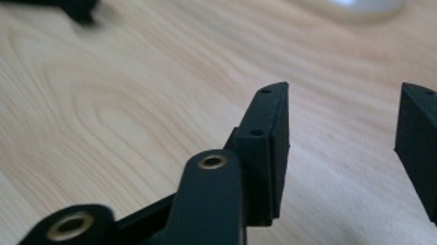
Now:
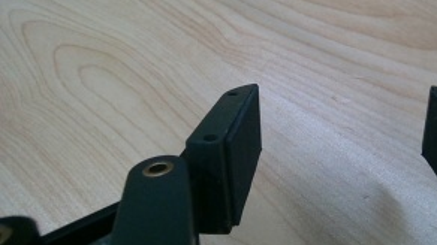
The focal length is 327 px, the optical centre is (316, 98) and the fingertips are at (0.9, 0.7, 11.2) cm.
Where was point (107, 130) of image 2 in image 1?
[120, 165]
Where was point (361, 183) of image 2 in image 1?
[356, 215]
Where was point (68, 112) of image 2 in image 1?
[84, 147]
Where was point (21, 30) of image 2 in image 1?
[42, 70]
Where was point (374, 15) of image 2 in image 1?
[367, 60]
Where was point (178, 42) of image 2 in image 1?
[188, 83]
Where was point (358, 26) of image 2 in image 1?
[352, 69]
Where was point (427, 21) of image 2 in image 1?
[414, 65]
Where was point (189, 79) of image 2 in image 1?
[197, 118]
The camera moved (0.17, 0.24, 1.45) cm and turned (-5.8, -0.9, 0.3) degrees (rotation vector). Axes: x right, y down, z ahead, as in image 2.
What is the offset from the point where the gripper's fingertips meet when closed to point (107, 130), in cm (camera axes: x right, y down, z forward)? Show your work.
Same point in image 1: (120, 165)
Lens distortion: small
Without the rotation = (120, 165) rotated by (5.8, 0.9, -0.3) degrees = (130, 132)
Shift in x = 130 - 107 = 23 px
Pixels from centre = 130 - 316 = -186 px
Depth = (focal length * move right - pixels from centre * move ahead) / shift = (327 * 0.17 - (-186) * 1.45) / 23 = (55.59 - (-269.7)) / 23 = 325.29 / 23 = 14.1 cm
Right of the camera = (x - centre x) * depth / focal length = (107 - 316) * 14.1 / 327 = -9.0 cm
Down from the camera = (y - centre y) * depth / focal length = (130 - 98) * 14.1 / 327 = 1.4 cm
From the fingertips = (right, down, depth) - fingertips = (-9.0, 1.4, 14.1) - (0.9, 0.7, 11.2) = (-9.9, 0.7, 2.9) cm
Would the fingertips close on that exact spot? no
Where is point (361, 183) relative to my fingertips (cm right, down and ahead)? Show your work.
Same point in image 1: (356, 215)
Lens distortion: small
Without the rotation = (356, 215) rotated by (5.8, 0.9, -0.3) degrees = (360, 179)
Shift in y = 179 - 183 = -4 px, too small to triangulate
Depth: about 12.6 cm
Right of the camera = (x - centre x) * depth / focal length = (361 - 316) * 12.6 / 327 = 1.7 cm
Down from the camera = (y - centre y) * depth / focal length = (183 - 98) * 12.6 / 327 = 3.3 cm
From the fingertips = (right, down, depth) - fingertips = (1.7, 3.3, 12.6) - (0.9, 0.7, 11.2) = (0.8, 2.6, 1.4) cm
Would the fingertips close on that exact spot? no
